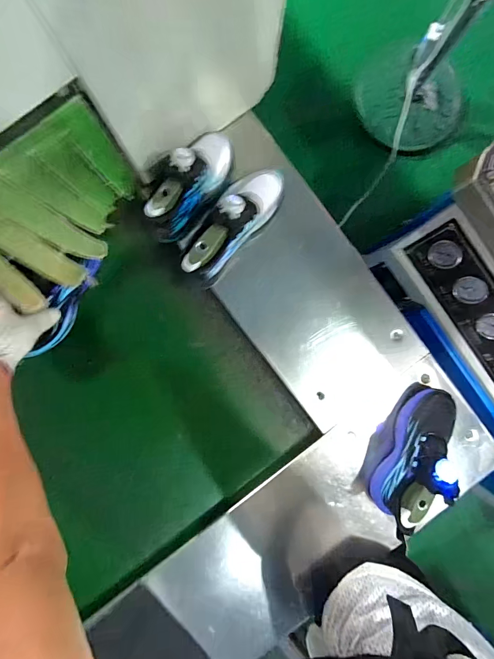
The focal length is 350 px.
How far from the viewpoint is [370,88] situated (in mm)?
1278

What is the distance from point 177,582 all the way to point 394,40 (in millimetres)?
1633

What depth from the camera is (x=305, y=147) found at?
3.821ft

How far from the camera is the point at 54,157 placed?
0.43 meters

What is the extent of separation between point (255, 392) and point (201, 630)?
1.366ft

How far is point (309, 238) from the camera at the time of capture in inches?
23.30

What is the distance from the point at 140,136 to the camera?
48.2 cm

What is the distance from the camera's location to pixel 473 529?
4.594 ft

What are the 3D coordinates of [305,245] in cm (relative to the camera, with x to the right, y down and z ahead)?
(9.9, -14.2, 59.3)

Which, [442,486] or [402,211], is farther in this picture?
[402,211]

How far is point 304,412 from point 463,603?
51.72 inches

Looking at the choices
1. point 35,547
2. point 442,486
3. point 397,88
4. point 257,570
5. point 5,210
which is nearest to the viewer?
point 35,547

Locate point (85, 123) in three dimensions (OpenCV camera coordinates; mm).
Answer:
(-190, -243, 413)

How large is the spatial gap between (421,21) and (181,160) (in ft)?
3.84

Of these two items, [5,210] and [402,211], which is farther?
[402,211]

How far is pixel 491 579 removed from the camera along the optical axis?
4.818 feet

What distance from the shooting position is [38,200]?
18.26 inches

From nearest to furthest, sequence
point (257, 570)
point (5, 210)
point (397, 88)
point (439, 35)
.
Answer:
1. point (5, 210)
2. point (257, 570)
3. point (439, 35)
4. point (397, 88)

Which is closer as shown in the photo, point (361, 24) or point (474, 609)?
point (361, 24)

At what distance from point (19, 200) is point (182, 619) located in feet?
2.32

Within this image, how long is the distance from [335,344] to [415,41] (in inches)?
46.92

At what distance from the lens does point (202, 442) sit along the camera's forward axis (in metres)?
0.64

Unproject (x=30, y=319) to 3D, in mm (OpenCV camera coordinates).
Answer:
(-304, -15, 491)
